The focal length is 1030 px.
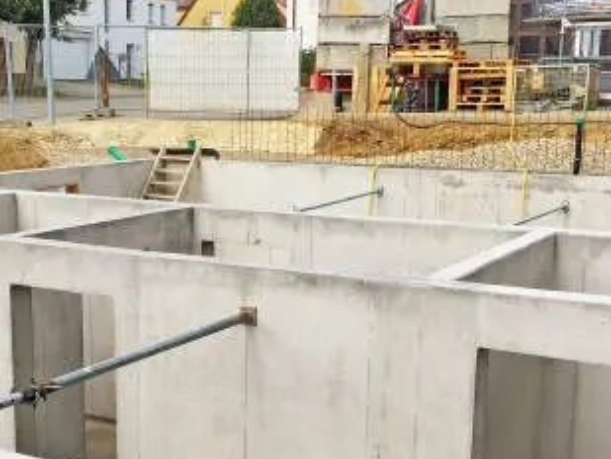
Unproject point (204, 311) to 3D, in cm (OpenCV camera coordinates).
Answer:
(-90, 73, 915)

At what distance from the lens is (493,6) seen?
27535mm

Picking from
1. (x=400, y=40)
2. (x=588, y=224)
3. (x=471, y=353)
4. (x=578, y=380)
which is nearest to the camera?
(x=471, y=353)

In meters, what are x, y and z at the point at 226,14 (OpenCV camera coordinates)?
(-5.12, -13.69, 66.81)

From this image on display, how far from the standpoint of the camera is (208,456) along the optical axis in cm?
916

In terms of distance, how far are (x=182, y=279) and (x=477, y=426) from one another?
9.49ft

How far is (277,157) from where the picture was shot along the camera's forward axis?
22.3 m

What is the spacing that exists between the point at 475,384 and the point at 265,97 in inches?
723

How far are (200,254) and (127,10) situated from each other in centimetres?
4537

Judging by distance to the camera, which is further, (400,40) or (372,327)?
(400,40)

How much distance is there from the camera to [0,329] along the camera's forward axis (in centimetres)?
1020

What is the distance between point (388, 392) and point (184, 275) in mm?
2146

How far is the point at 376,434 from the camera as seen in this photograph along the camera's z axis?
852 centimetres

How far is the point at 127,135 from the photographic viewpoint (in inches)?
920

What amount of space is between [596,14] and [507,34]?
4.65 m

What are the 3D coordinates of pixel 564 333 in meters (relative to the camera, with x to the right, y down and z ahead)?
(1.97, 0.80, 8.00)

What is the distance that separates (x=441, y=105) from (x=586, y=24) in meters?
3.90

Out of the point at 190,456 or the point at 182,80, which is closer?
the point at 190,456

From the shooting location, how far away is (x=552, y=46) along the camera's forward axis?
2988cm

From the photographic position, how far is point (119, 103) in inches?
1189

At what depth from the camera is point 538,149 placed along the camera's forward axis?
21.5m

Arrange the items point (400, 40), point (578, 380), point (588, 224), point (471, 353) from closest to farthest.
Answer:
point (471, 353) → point (578, 380) → point (588, 224) → point (400, 40)

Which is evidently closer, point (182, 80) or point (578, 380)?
point (578, 380)
